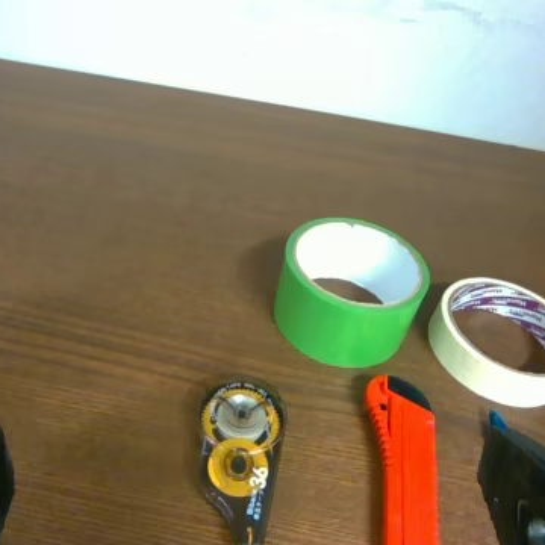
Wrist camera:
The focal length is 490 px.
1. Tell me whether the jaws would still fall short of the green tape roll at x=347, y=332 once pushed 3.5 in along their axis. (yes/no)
Yes
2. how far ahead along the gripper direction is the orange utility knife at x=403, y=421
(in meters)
0.131 m
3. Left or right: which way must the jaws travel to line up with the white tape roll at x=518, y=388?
Right
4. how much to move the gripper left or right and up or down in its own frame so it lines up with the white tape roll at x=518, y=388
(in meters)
0.155 m right; 0.109 m down
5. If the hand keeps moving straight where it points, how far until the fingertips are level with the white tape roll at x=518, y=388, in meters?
0.160 m
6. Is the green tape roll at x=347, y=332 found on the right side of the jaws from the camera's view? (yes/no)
Yes
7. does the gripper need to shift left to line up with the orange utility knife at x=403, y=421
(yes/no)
No
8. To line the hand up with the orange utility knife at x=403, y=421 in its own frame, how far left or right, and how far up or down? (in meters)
0.080 m right; 0.109 m down
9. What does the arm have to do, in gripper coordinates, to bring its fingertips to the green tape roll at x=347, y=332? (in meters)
0.054 m right; 0.077 m down; 0.169 m forward
